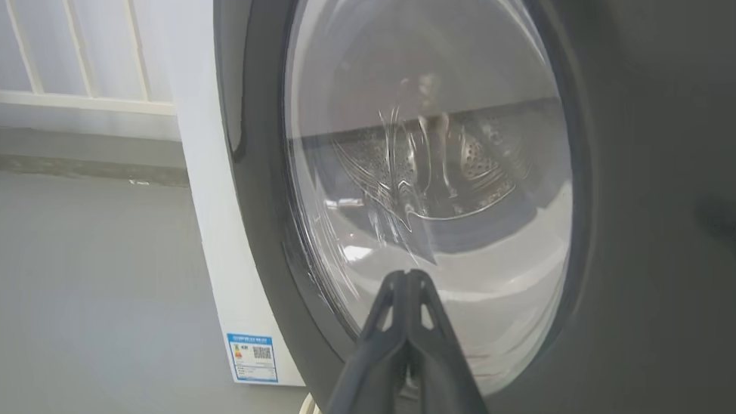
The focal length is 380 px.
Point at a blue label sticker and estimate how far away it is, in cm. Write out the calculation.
Location: (252, 349)
Endpoints: (233, 360), (274, 355)
Size in the image = √((274 - 233)² + (360 - 355)²) = 41 px
Real size ≈ 6.6 cm
Distance from the camera = focal length · real size / size in the image = 380 · 6.6 / 41 = 61.2 cm
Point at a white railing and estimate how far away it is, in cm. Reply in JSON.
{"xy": [100, 101], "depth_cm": 117.4}
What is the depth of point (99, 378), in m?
0.601
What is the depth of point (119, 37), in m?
1.077
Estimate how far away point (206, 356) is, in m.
0.666
